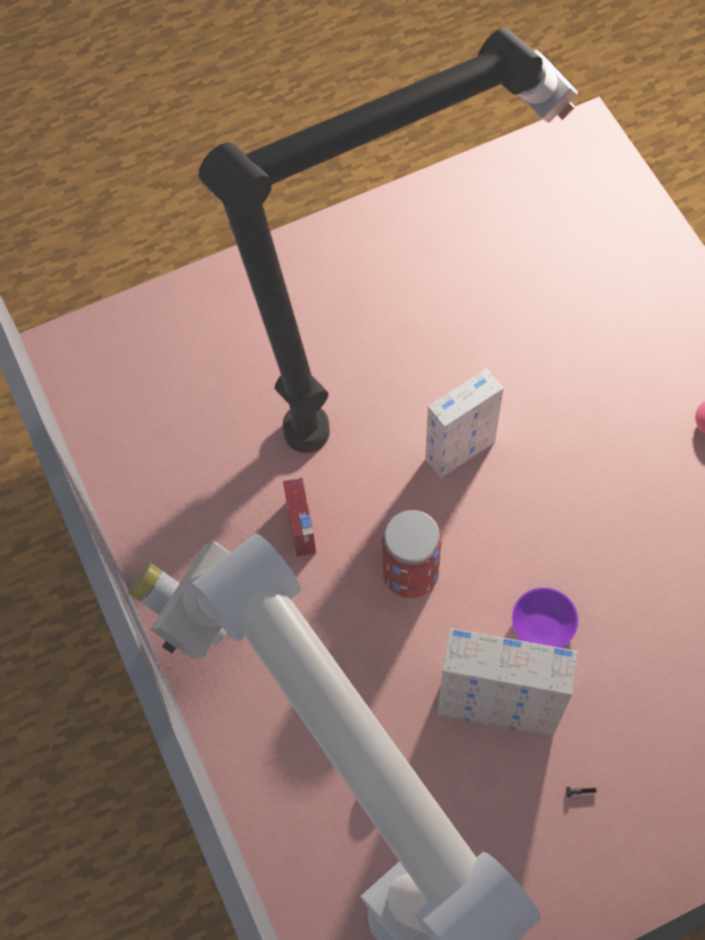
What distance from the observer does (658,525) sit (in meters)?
1.939

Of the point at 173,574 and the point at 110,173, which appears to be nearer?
the point at 173,574

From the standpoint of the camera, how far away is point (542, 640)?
6.128 ft

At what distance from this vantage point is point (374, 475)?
78.09 inches

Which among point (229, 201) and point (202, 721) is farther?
point (202, 721)

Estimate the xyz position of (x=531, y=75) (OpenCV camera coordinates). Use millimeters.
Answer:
(208, -459, 1578)

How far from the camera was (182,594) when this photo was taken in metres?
1.448

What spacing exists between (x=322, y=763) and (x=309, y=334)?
66.1 cm

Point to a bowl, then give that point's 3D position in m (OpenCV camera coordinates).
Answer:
(545, 618), at (0.268, 0.206, 1.882)

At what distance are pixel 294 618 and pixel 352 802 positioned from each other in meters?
0.562

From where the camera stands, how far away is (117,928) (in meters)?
2.307

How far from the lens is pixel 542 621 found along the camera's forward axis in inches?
74.02

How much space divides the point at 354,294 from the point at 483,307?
0.201 meters

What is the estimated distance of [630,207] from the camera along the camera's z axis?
216.8cm

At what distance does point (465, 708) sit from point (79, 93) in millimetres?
1898

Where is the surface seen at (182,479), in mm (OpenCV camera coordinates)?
(-250, 14, 1990)

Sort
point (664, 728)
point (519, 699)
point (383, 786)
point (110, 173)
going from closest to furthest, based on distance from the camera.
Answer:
point (383, 786) < point (519, 699) < point (664, 728) < point (110, 173)

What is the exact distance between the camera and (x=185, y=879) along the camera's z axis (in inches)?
92.04
